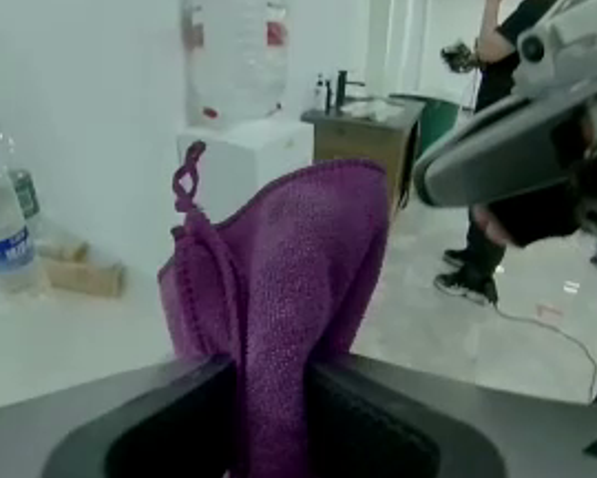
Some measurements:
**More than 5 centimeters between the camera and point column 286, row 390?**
yes

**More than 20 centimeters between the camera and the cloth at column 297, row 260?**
no

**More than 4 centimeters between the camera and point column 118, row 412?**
yes

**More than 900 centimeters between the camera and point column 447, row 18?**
no

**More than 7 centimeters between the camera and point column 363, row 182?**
yes

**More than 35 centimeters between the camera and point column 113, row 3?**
yes

